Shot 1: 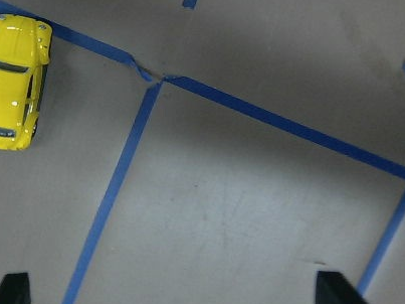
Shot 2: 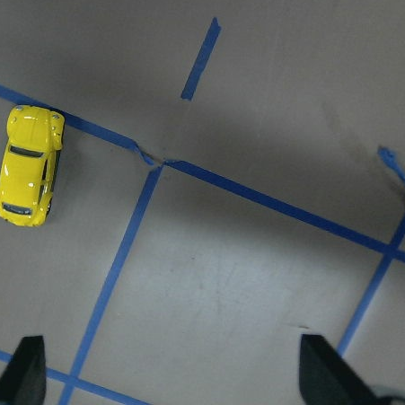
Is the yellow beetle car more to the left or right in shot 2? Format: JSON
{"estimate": "left"}
